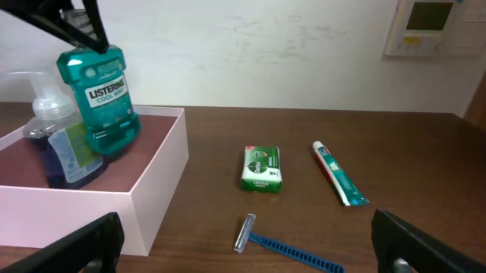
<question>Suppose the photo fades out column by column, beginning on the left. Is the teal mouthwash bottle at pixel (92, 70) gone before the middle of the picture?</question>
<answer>Yes.</answer>
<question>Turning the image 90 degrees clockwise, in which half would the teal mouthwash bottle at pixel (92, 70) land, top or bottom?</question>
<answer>Top.</answer>
